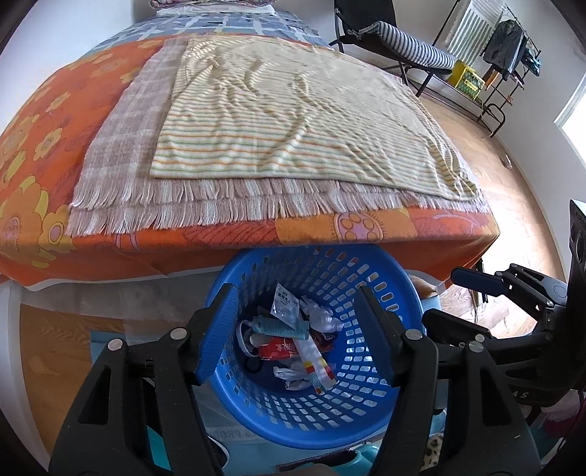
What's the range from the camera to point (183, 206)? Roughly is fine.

approximately 18 cm

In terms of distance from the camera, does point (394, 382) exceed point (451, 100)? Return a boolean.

false

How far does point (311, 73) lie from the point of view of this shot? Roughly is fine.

approximately 34 cm

